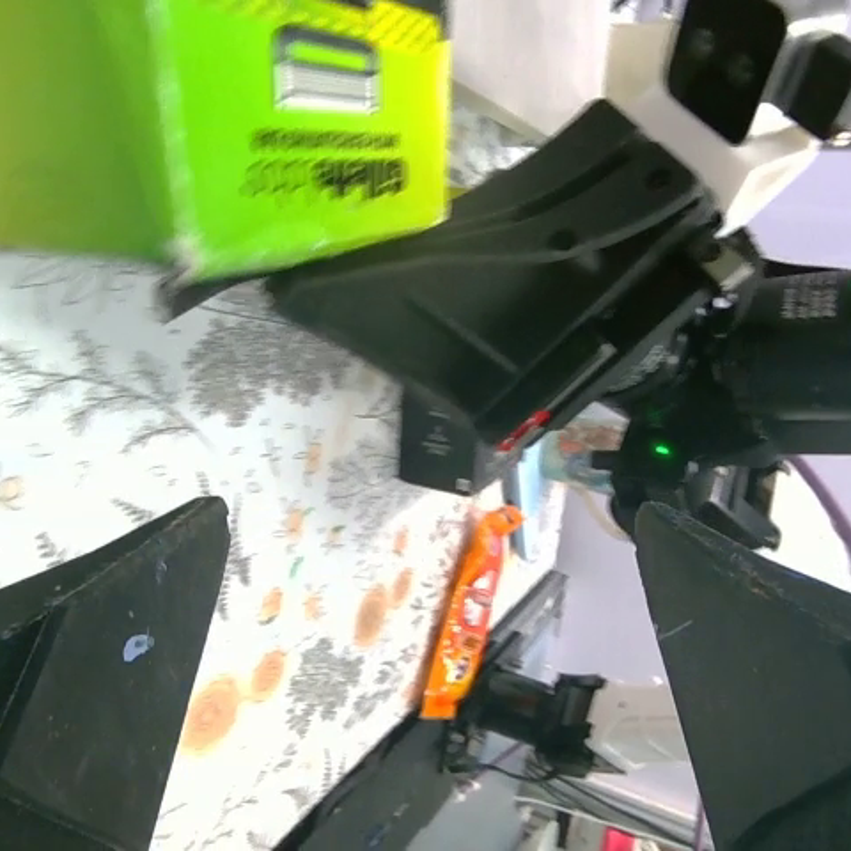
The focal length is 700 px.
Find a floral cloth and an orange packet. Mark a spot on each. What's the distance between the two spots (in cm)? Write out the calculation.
Floral cloth: pixel (54, 417), depth ≈ 22.3 cm
Orange packet: pixel (463, 633), depth ≈ 56.7 cm
Difference in the image plane ≈ 22.3 cm
Depth difference = 56.7 - 22.3 = 34.4 cm
Total distance = √(difference in the image plane² + depth difference²) = √(22.3² + 34.4²) = 41.0 cm
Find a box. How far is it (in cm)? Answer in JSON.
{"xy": [211, 137], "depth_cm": 11.3}
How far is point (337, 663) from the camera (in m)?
0.423
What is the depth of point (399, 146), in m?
0.166
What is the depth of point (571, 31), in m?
0.417
